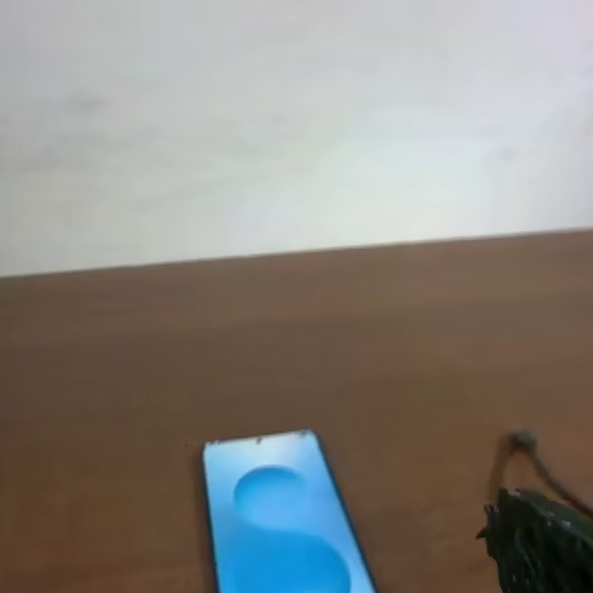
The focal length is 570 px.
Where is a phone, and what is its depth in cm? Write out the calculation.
Pixel: (289, 564)
Opposite edges: (212, 543), (350, 527)
Size in the image = √((350 − 212)² + (543 − 527)²) = 139 px
Real size ≈ 7.4 cm
Distance from the camera = focal length × real size ÷ size in the image = 570 × 7.4 ÷ 139 = 30.3 cm
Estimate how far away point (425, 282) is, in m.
0.570
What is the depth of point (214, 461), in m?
0.349
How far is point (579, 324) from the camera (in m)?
0.492
